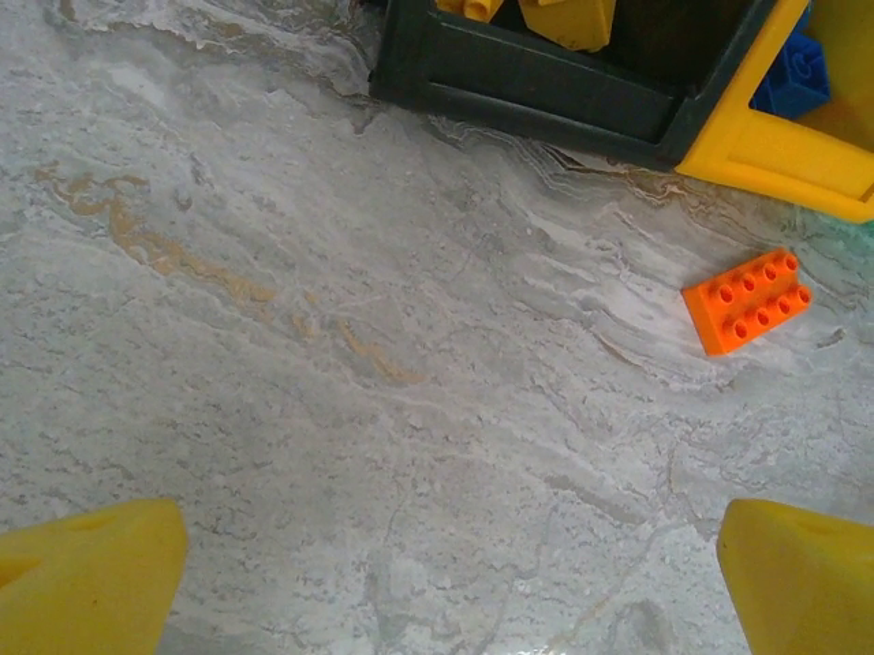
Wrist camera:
[request] For the yellow-orange container located at 811,163, the stationary target, which direction must the black bin located at 635,101 be moved horizontally in the image?
[reply] Right.
[request] What's the horizontal direction, as seen in this image, that the orange lego located at 757,296 should be moved to line up with the gripper?
[reply] Left.
[request] Does the yellow-orange container located at 811,163 need to move down or up in the image so that it reaches the orange lego located at 757,296?
[reply] Down.
[request] Does pushing the gripper 300mm ahead make its fingertips undershoot the yellow-orange container located at 811,163?
[reply] No.
[request] If the black bin located at 635,101 were slid to the orange lego located at 757,296, which way would it move in the image, down or up?
[reply] Down.
